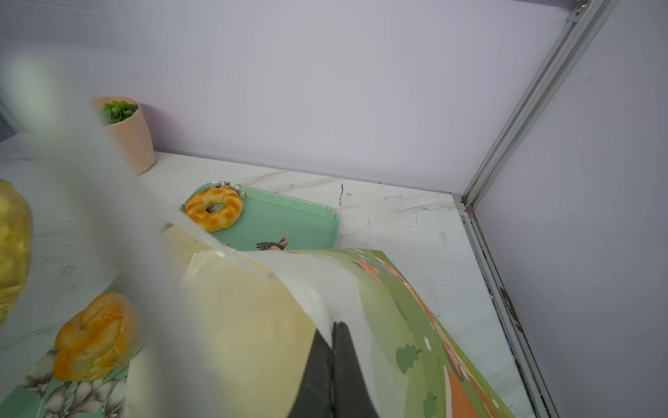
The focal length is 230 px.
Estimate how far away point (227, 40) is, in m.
0.445
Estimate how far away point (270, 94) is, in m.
0.501
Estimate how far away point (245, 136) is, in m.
0.571
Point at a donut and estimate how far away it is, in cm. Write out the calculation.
Pixel: (214, 221)
Edge pixels: (198, 224), (234, 189)
Span in pixels = sqrt((234 - 198)**2 + (224 - 189)**2) = 50 px
Actual span ~ 9.3 cm
Depth = focal length * actual span / span in pixels = 230 * 9.3 / 50 = 42.8 cm
